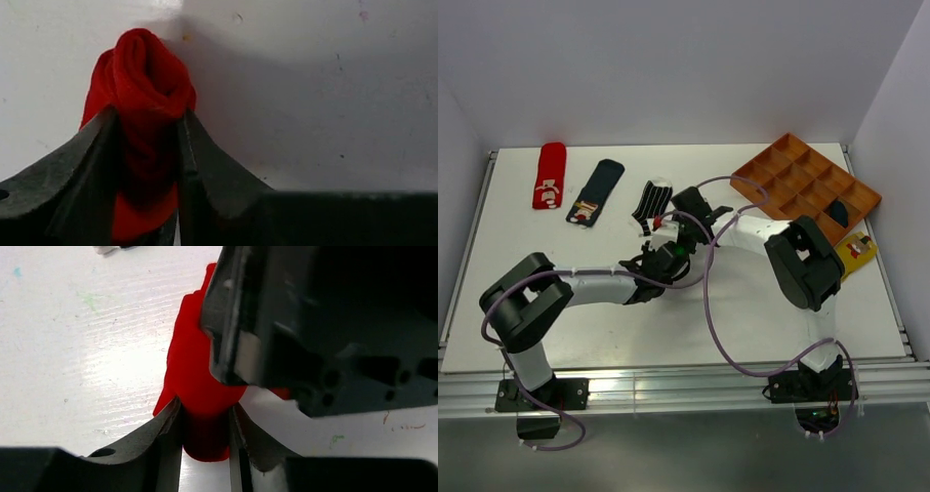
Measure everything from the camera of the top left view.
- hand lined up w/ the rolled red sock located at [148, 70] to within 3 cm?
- Yes
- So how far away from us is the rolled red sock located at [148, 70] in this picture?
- 14.5 cm
